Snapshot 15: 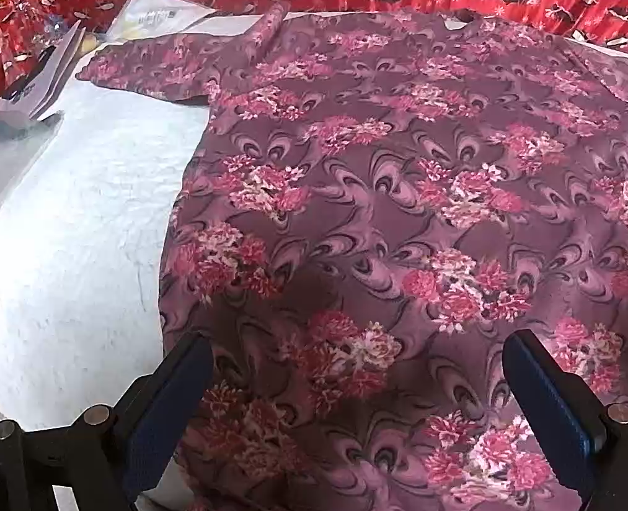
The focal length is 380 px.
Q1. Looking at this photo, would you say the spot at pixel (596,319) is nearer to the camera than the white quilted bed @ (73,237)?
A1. Yes

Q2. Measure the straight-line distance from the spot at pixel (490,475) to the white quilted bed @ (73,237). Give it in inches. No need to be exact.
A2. About 17 inches

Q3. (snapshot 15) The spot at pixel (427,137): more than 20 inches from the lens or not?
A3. No

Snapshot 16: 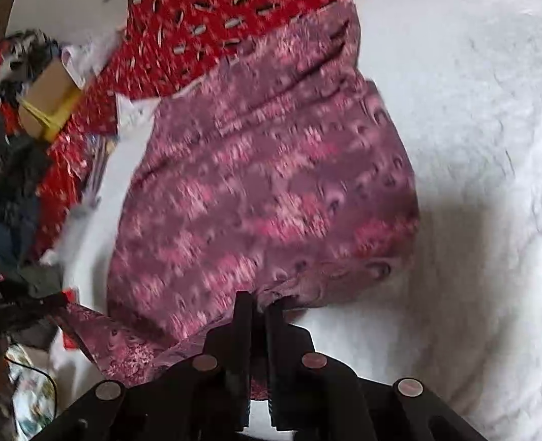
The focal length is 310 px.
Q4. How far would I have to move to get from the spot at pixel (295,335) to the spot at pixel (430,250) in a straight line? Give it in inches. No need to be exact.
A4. About 5 inches

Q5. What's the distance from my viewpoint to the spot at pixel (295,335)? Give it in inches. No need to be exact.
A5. About 4 inches

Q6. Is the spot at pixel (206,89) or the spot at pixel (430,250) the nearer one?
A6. The spot at pixel (430,250)

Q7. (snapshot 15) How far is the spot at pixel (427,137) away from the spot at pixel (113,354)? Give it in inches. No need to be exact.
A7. About 13 inches

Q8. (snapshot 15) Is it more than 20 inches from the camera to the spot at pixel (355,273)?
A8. No

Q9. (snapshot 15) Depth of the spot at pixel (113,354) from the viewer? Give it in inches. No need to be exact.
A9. About 11 inches

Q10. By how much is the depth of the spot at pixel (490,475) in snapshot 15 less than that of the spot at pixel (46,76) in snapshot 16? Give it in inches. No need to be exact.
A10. 28 inches

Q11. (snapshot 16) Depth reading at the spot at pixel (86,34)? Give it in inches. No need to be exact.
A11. About 34 inches

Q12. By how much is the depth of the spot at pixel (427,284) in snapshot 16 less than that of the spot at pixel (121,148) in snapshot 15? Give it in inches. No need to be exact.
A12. 10 inches

